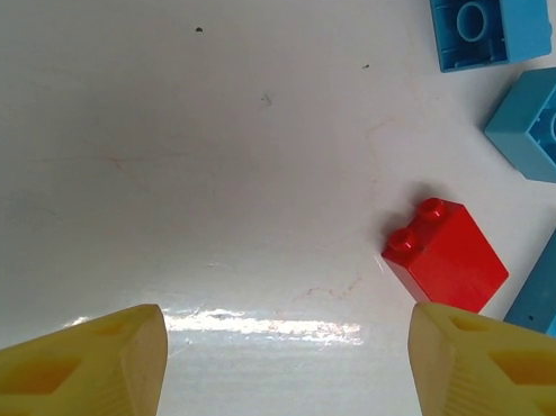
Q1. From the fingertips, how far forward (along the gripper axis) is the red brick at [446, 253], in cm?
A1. 5.6 cm

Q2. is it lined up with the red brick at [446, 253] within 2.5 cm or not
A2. no

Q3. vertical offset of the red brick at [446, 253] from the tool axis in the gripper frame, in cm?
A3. down 2.3 cm

